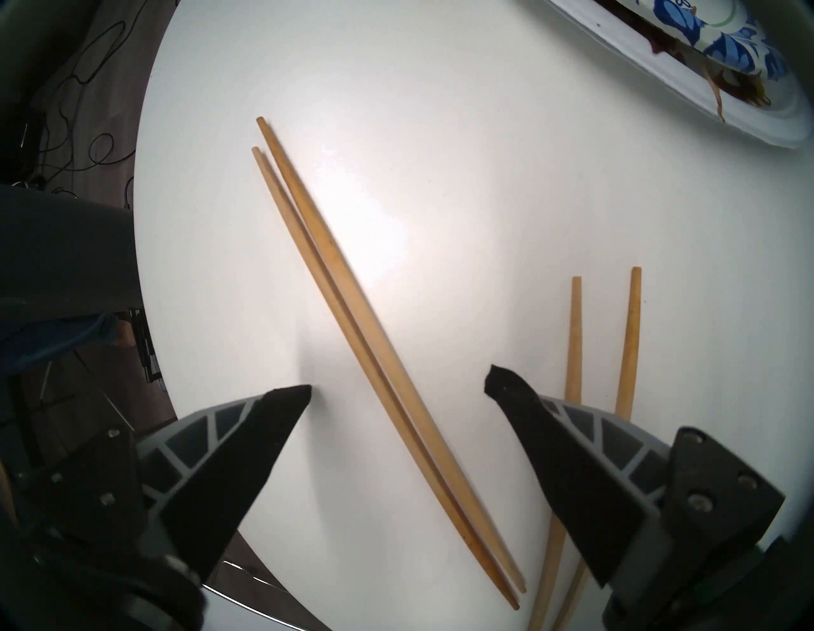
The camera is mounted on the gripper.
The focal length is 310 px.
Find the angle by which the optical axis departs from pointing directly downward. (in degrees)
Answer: 7
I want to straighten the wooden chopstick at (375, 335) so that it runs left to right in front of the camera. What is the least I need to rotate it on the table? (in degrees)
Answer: 61
